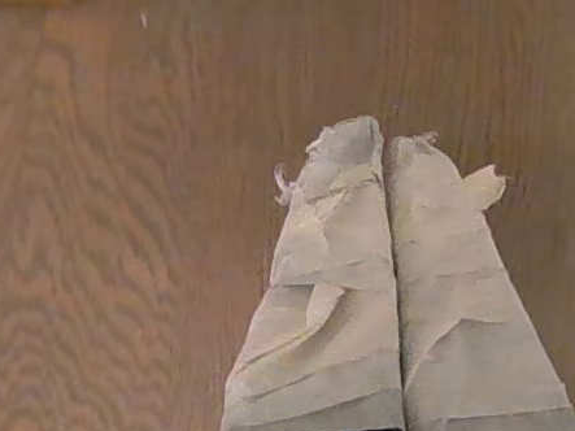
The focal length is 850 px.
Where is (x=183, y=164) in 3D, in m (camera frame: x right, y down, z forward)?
(-0.078, -0.039, 0.640)

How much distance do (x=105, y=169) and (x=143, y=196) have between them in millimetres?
36

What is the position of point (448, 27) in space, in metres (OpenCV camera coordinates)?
(0.124, -0.144, 0.641)

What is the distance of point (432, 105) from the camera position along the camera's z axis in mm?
635

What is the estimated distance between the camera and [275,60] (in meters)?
0.65

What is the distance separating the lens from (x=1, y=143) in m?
0.65

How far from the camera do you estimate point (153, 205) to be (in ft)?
2.09

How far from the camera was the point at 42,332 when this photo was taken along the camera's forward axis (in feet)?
2.08

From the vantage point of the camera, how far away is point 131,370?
628 mm

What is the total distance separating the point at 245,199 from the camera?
25.01 inches

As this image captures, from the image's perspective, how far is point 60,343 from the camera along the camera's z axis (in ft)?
2.08

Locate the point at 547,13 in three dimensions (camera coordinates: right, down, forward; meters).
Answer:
(0.199, -0.155, 0.638)

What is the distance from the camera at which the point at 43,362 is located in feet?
2.08
